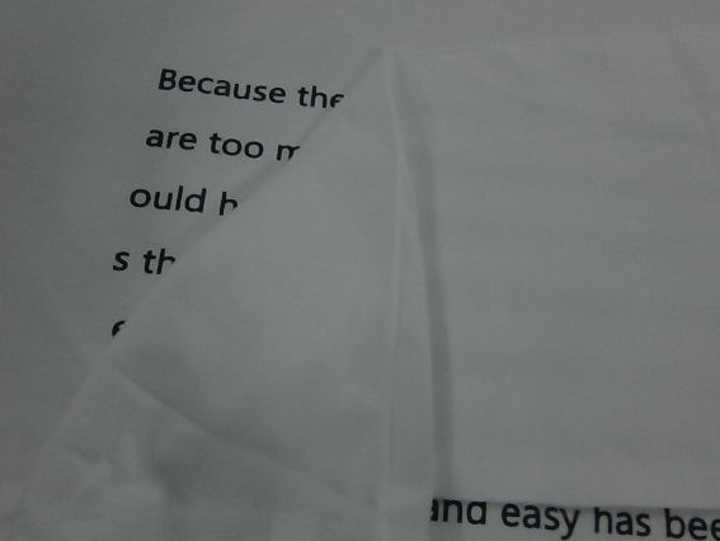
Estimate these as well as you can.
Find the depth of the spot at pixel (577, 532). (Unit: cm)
18.2 cm from the camera.
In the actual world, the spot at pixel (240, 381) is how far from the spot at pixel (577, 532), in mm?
approx 113 mm
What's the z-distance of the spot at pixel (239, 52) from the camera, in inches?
Its depth is about 8.5 in.
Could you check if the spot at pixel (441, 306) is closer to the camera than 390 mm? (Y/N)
Y
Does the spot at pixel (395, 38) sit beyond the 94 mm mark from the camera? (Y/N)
Y
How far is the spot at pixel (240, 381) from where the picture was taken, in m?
Around 0.182 m.
